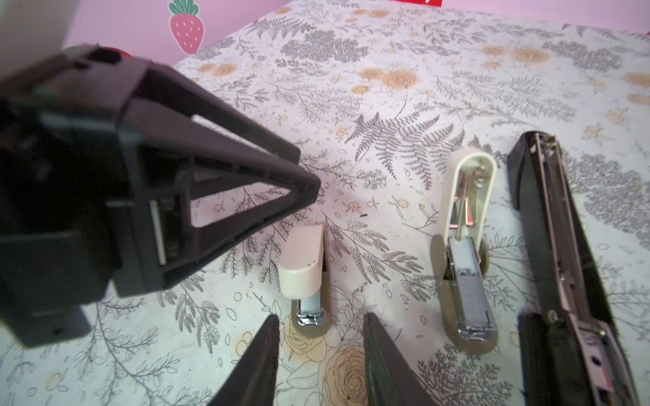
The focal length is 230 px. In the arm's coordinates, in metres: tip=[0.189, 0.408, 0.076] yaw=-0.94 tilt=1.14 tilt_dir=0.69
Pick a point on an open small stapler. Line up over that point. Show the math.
Open small stapler: pixel (468, 268)
Where the gripper would land: (331, 348)
Error right in the picture ≈ 0.090 m
Error up in the picture ≈ 0.037 m
Picture right, in the arm's axes = (cos(yaw), sin(yaw)) = (cos(-0.94), sin(-0.94)) = (0.590, -0.808)
Picture up, in the arm's axes = (-sin(yaw), cos(yaw)) = (0.808, 0.590)
Move = error right · picture right + error up · picture up = 0.090 · (0.590, -0.808) + 0.037 · (0.808, 0.590) = (0.083, -0.051) m
New position = tip + move = (0.189, 0.408) + (0.083, -0.051) = (0.272, 0.357) m
Distance to move = √(0.083² + (-0.051)²) = 0.097 m
Lined up before the move (within 0.02 m)? 0.097 ≥ 0.02, so no
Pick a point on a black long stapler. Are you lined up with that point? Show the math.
Black long stapler: pixel (556, 217)
Where the gripper would land: (331, 348)
Error right in the picture ≈ 0.152 m
Error up in the picture ≈ 0.062 m
Picture right, in the arm's axes = (cos(yaw), sin(yaw)) = (cos(-0.94), sin(-0.94)) = (0.590, -0.808)
Picture up, in the arm's axes = (-sin(yaw), cos(yaw)) = (0.808, 0.590)
Move = error right · picture right + error up · picture up = 0.152 · (0.590, -0.808) + 0.062 · (0.808, 0.590) = (0.140, -0.086) m
New position = tip + move = (0.189, 0.408) + (0.140, -0.086) = (0.329, 0.322) m
Distance to move = √(0.140² + (-0.086)²) = 0.164 m
Lined up (within 0.02 m)? 0.164 ≥ 0.02, so no
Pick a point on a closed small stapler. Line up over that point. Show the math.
Closed small stapler: pixel (305, 259)
Where the gripper would land: (331, 348)
Error right in the picture ≈ -0.007 m
Error up in the picture ≈ 0.031 m
Picture right, in the arm's axes = (cos(yaw), sin(yaw)) = (cos(-0.94), sin(-0.94)) = (0.590, -0.808)
Picture up, in the arm's axes = (-sin(yaw), cos(yaw)) = (0.808, 0.590)
Move = error right · picture right + error up · picture up = -0.007 · (0.590, -0.808) + 0.031 · (0.808, 0.590) = (0.021, 0.024) m
New position = tip + move = (0.189, 0.408) + (0.021, 0.024) = (0.210, 0.432) m
Distance to move = √(0.021² + 0.024²) = 0.032 m
Lined up before the move (within 0.02 m)? 0.032 ≥ 0.02, so no
